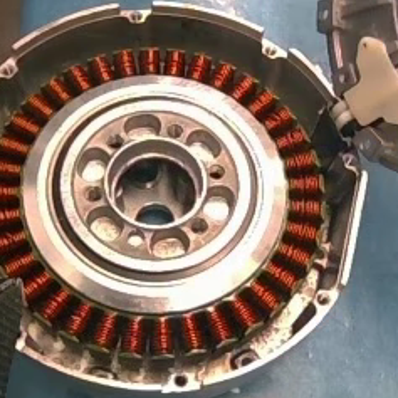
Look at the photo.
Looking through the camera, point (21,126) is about 15.6 cm away.
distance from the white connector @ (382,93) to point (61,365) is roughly 9.0 cm
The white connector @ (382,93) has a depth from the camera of 14.6 cm.
